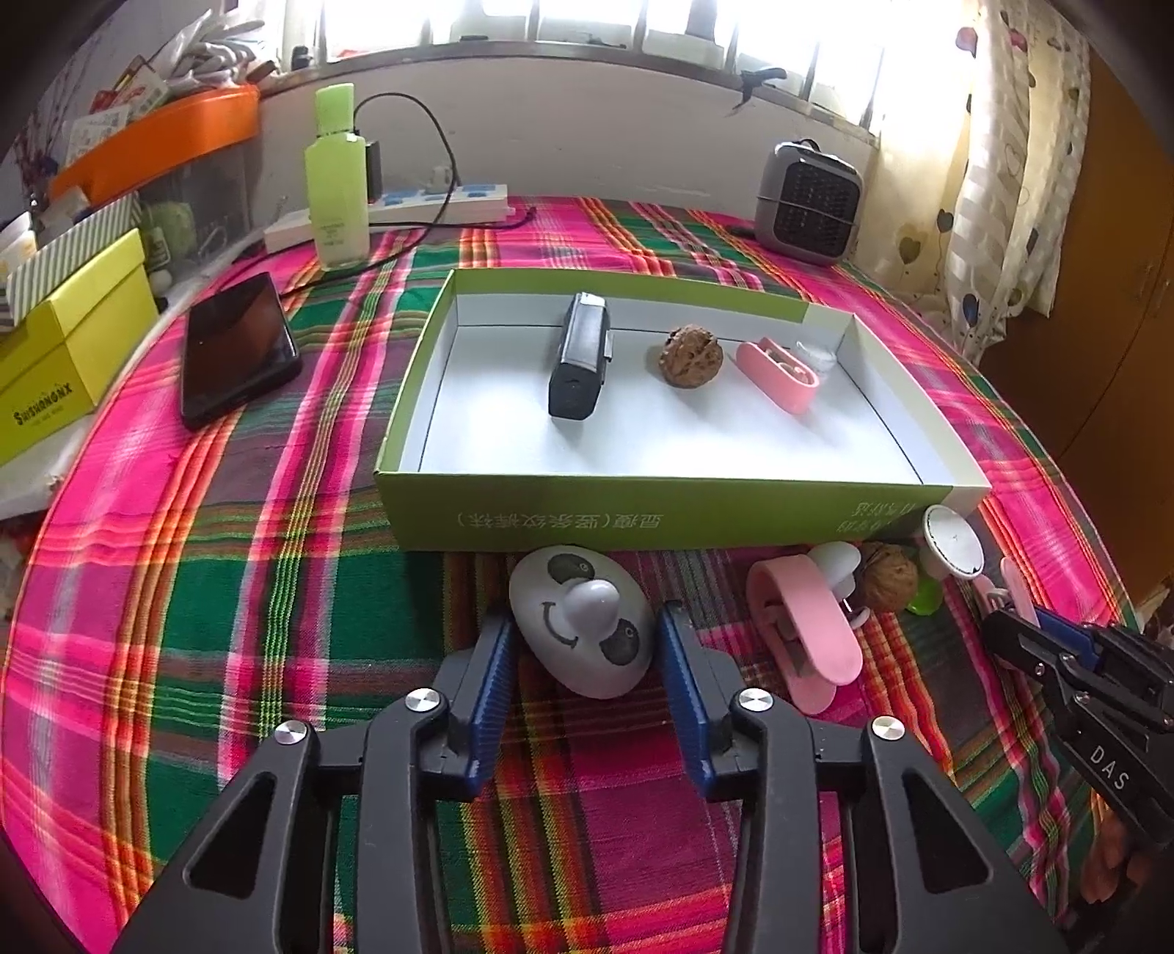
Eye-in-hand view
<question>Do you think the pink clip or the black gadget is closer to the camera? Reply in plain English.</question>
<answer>Comparing how far the pink clip and the black gadget are from the camera, the nearer is the black gadget.</answer>
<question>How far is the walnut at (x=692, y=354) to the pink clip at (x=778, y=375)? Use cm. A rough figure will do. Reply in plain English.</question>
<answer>Between the walnut and the pink clip, the distance is 5cm.</answer>
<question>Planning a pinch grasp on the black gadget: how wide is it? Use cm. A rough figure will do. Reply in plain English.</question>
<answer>Measured across, the black gadget comes to 2cm.</answer>
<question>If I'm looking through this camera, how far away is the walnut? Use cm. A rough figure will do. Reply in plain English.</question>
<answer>The walnut has a depth from the camera of 19cm.</answer>
